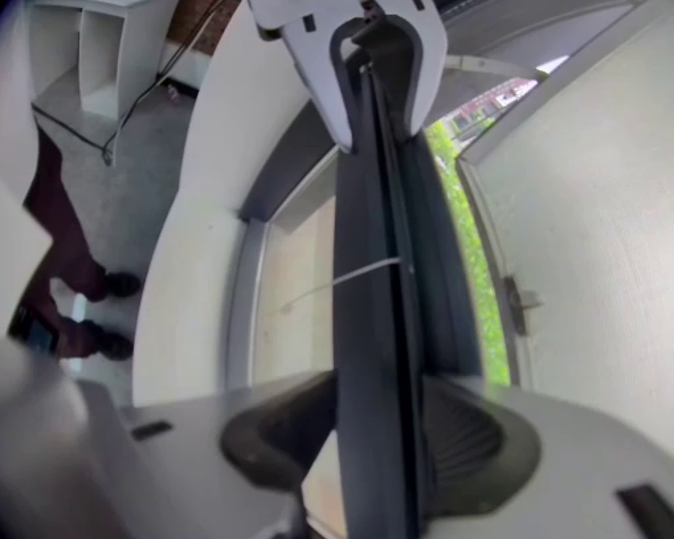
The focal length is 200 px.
Pixel <393, 191> is how far from the camera? Measure in millimetres. Just the number. 141
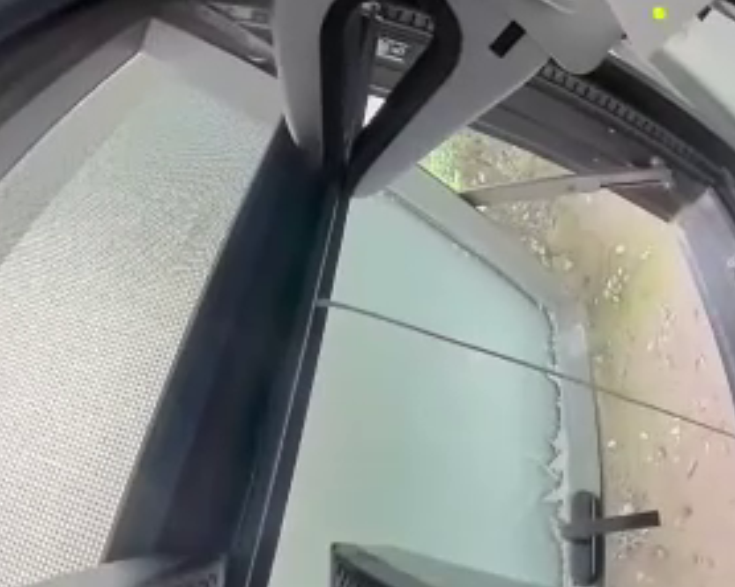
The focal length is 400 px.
Pixel <33, 540> is how far from the camera? Measure in millimetres. Just the number. 156
